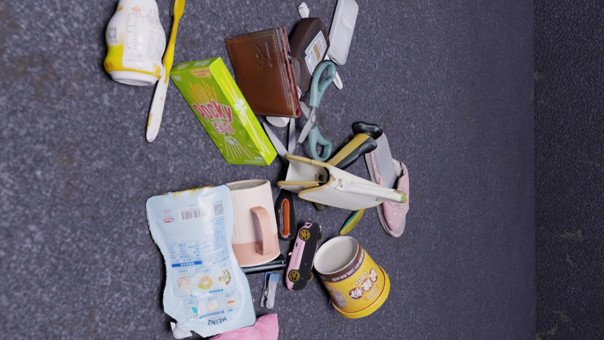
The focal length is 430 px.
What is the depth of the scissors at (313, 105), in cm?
75.3
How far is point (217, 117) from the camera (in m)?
0.557
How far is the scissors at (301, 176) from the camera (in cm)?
74.0
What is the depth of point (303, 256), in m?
0.731
